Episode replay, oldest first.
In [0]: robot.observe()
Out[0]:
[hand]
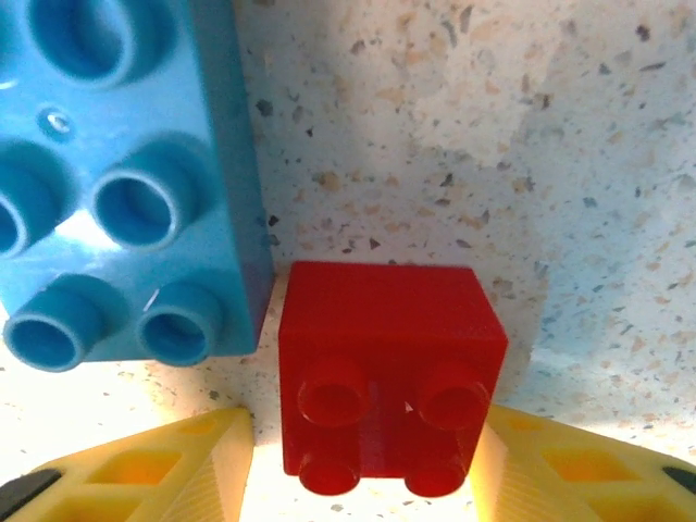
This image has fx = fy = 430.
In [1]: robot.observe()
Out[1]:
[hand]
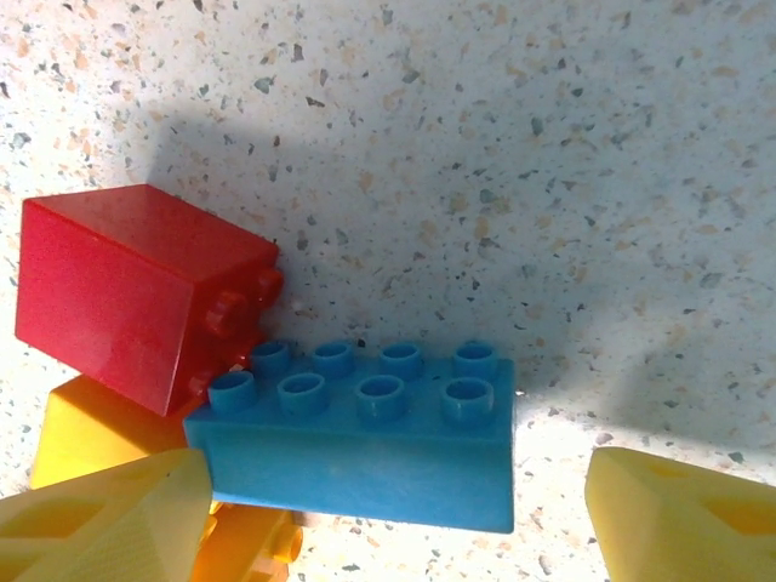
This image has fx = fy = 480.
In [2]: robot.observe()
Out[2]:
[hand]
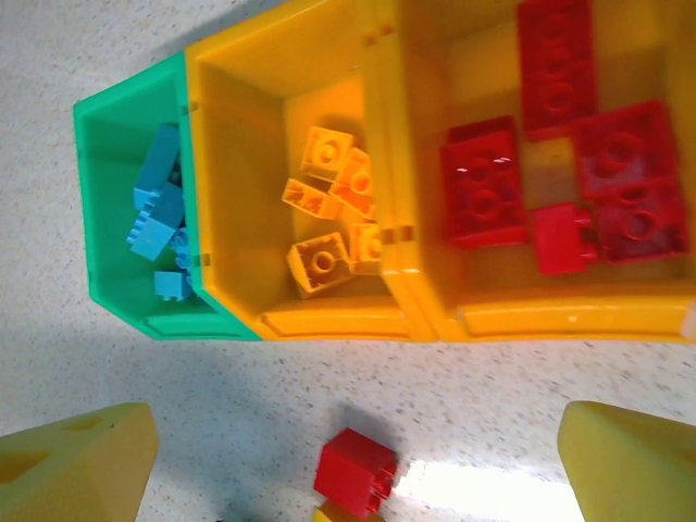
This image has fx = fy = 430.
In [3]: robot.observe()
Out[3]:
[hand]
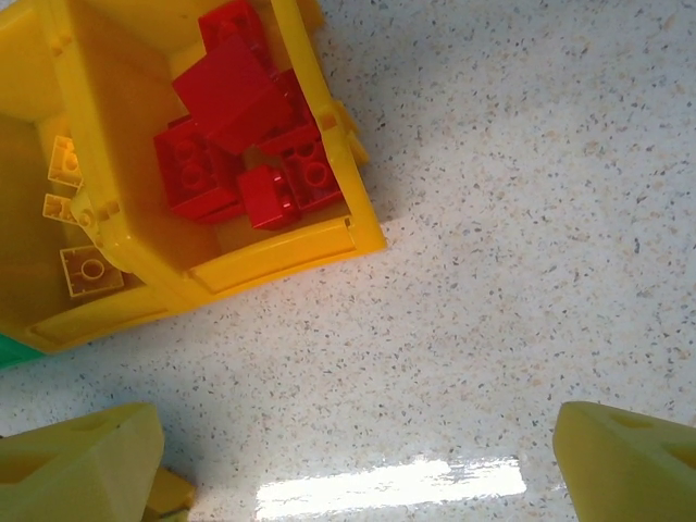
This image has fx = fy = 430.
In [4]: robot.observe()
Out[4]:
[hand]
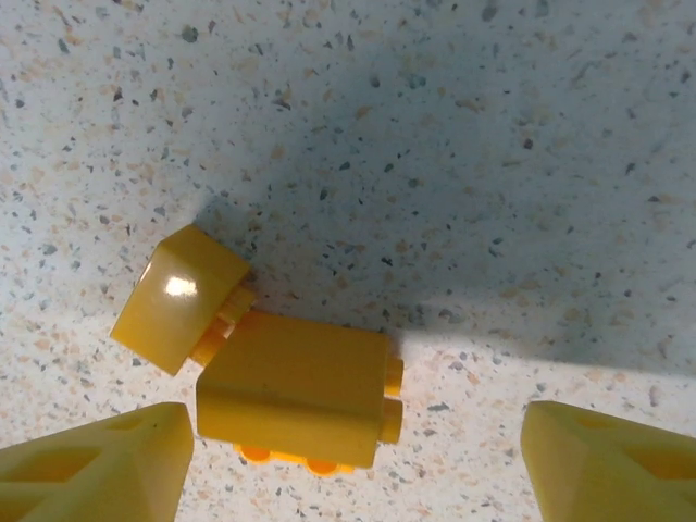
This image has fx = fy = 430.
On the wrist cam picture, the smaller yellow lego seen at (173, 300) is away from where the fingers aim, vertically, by 2.1 centimeters up.
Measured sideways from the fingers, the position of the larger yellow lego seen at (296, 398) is 1.2 centimeters left.
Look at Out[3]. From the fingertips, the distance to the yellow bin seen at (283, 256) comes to 14.5 centimeters.
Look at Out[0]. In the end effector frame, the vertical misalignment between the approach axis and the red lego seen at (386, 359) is 3.4 centimeters up.
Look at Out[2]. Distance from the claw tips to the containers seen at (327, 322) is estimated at 15.7 centimeters.
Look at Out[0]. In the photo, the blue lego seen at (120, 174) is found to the left of the gripper.
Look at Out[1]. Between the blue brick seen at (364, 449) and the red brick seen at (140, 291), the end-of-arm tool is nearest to the blue brick.
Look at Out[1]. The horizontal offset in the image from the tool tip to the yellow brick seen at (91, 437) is 6.5 centimeters left.
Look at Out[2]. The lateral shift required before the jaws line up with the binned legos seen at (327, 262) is 1.6 centimeters left.
